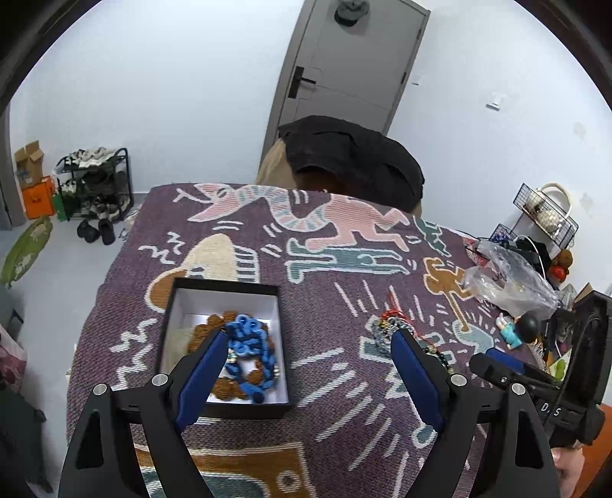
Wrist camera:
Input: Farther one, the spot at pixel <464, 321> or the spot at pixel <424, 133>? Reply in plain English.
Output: The spot at pixel <424, 133> is deeper.
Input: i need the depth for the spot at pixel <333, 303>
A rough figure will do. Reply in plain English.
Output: Its depth is about 304 mm.
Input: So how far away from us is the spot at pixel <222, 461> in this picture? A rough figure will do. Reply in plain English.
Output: Depth: 135 mm.
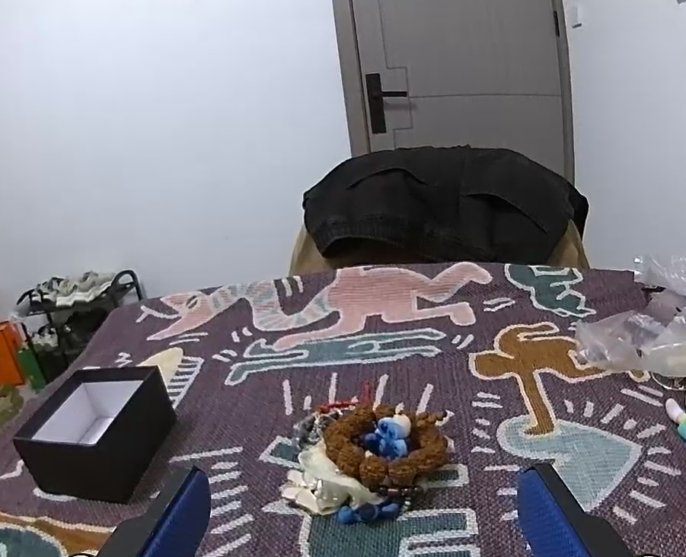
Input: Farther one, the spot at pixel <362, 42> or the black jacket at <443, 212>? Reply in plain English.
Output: The spot at pixel <362, 42> is deeper.
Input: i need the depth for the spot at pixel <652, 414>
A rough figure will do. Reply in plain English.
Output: Its depth is about 317 mm.
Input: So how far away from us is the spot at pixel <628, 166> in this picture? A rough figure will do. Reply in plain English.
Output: Depth: 1259 mm.
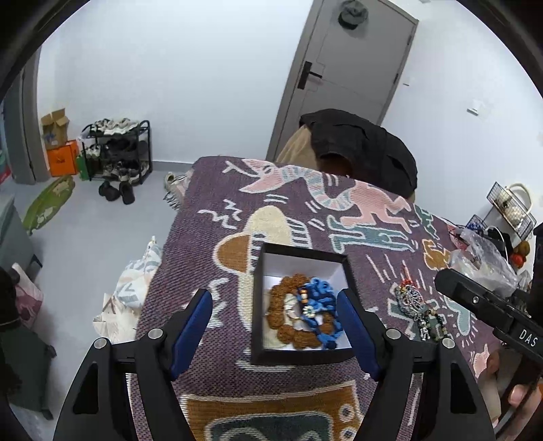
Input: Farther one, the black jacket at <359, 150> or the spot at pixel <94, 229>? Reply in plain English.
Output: The spot at pixel <94, 229> is deeper.
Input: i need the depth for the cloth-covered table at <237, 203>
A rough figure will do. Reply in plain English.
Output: Its depth is about 349 mm.
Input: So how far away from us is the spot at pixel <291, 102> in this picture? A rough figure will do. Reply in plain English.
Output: Depth: 1347 mm.
